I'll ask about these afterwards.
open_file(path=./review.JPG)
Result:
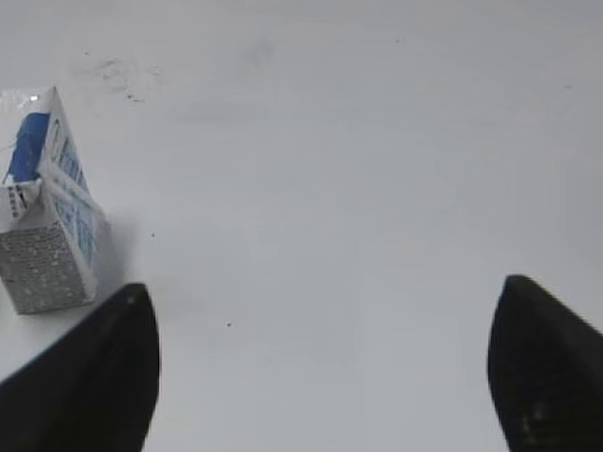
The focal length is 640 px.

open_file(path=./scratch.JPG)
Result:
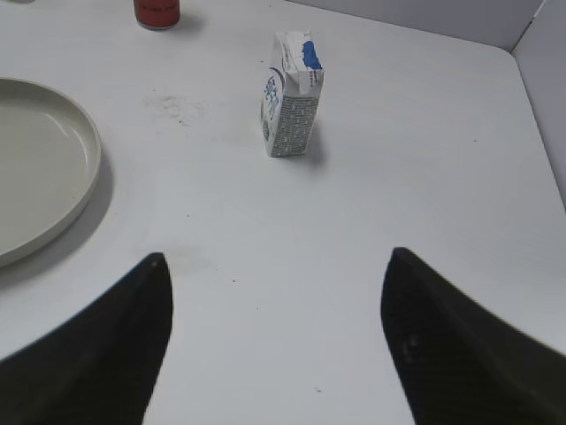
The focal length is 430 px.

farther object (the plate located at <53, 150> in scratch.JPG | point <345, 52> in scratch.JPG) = point <345, 52> in scratch.JPG
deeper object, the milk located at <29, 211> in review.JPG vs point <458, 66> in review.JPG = point <458, 66> in review.JPG
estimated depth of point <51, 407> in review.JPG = 3.2 inches
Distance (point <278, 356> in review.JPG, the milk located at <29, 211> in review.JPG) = 5.7 inches
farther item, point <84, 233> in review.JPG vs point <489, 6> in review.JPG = point <489, 6> in review.JPG
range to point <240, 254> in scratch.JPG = 14.8 inches
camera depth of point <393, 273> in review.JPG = 15.2 inches
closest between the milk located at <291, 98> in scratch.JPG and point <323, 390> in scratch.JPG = point <323, 390> in scratch.JPG
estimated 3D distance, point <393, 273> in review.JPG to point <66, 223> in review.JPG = 7.3 inches
